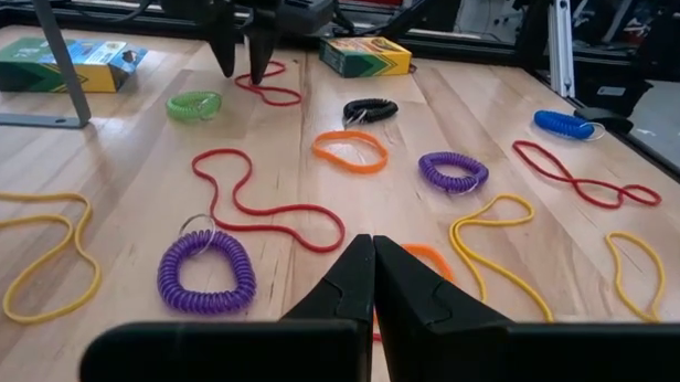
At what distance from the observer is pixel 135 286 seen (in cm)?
17.6

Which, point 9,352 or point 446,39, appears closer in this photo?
point 9,352

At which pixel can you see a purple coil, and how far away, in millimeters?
(206, 271), 187 millimeters

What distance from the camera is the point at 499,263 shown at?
0.213m

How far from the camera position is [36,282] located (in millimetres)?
173

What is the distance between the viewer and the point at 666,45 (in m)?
0.553

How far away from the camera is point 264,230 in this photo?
21.6cm

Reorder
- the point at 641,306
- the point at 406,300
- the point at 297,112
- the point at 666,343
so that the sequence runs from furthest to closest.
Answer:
the point at 297,112 > the point at 641,306 > the point at 406,300 > the point at 666,343

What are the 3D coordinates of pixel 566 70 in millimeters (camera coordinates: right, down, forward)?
(304, -162, 474)

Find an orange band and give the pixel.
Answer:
[426,255]

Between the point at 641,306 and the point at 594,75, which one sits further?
the point at 594,75

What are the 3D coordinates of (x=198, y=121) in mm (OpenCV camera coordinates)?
(-124, -60, 313)

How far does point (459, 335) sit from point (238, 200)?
0.679 feet

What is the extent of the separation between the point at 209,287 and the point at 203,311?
1.7 centimetres

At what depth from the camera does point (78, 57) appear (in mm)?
331

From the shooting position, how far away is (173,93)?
35.5 centimetres

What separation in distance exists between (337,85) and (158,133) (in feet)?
0.666

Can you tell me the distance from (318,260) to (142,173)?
5.63 inches

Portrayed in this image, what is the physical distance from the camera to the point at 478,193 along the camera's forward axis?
268 millimetres
